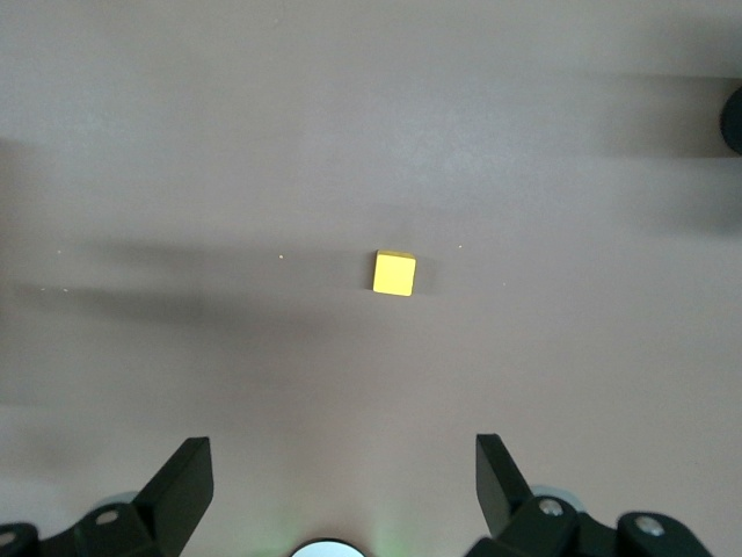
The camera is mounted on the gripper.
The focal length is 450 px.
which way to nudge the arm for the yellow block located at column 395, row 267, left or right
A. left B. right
B
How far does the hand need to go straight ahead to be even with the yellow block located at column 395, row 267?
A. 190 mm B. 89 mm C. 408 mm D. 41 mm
C
